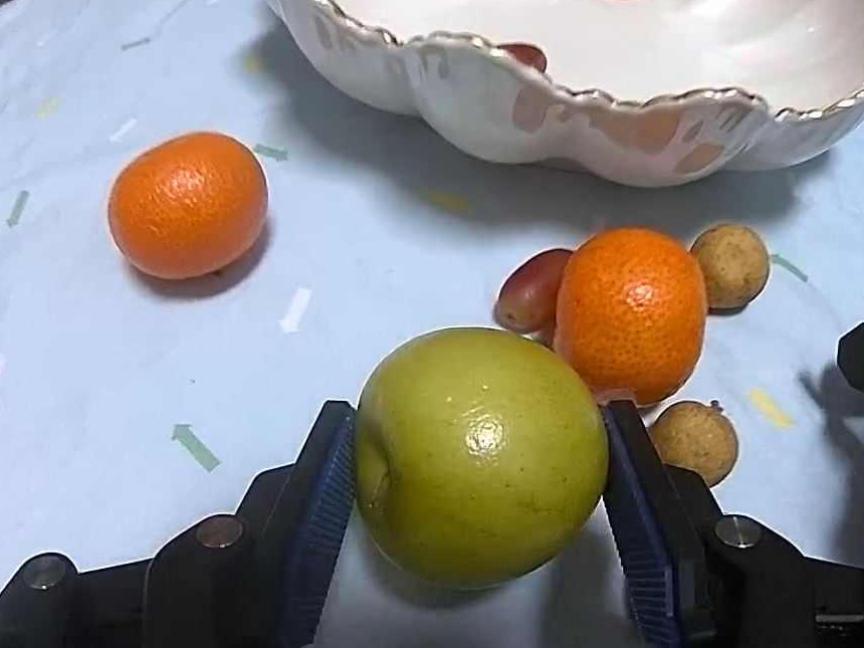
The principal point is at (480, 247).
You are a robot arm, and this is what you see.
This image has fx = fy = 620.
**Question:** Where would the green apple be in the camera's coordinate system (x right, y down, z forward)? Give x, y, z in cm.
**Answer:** (0.1, 2.8, 8.9)

